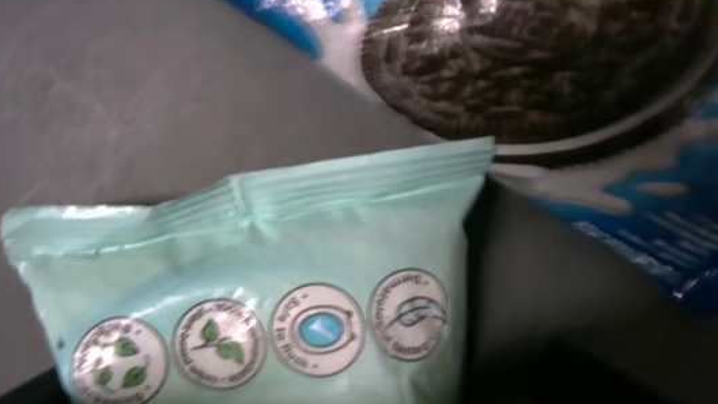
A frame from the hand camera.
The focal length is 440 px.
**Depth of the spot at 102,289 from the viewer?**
about 69 millimeters

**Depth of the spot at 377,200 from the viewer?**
about 74 millimeters

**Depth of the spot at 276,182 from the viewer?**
about 71 millimeters

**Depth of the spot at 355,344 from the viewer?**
about 67 millimeters

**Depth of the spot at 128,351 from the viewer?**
about 65 millimeters

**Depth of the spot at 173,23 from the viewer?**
about 85 millimeters

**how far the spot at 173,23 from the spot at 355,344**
about 69 millimeters

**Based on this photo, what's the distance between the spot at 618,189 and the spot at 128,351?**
about 88 millimeters

